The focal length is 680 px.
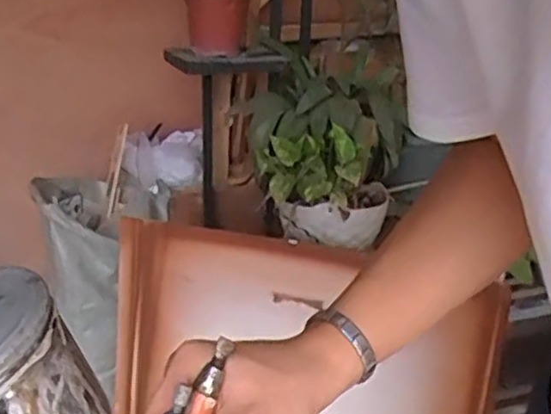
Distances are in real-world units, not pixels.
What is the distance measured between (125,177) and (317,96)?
573 millimetres

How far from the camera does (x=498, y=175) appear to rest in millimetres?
456

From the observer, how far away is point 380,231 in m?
1.23

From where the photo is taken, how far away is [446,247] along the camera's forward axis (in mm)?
438

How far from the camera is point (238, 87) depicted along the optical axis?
1590mm

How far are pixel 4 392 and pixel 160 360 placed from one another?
2.808ft

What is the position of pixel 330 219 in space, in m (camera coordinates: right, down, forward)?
(0.093, 0.020, 1.145)

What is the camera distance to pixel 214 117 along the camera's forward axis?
5.096ft

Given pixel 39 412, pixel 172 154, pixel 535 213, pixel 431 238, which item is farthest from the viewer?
pixel 172 154

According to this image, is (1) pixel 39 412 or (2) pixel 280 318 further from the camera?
(2) pixel 280 318

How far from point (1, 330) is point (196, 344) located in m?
0.12

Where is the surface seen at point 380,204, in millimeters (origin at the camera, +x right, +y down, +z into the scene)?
(182, -4, 1178)

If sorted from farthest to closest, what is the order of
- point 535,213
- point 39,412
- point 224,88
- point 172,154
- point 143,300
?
point 172,154
point 224,88
point 143,300
point 535,213
point 39,412

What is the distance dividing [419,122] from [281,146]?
0.72 meters

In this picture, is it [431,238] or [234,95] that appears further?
[234,95]

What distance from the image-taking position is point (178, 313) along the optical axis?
3.713 feet

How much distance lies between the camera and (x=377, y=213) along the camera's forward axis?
1.17 meters

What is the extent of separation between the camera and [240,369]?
35.8 centimetres

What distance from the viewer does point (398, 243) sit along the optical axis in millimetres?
443

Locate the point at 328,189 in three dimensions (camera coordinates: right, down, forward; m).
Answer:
(0.088, -0.028, 1.123)

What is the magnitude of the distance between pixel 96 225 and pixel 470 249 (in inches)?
51.28

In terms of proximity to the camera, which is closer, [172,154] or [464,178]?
[464,178]

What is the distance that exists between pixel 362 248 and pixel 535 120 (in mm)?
896
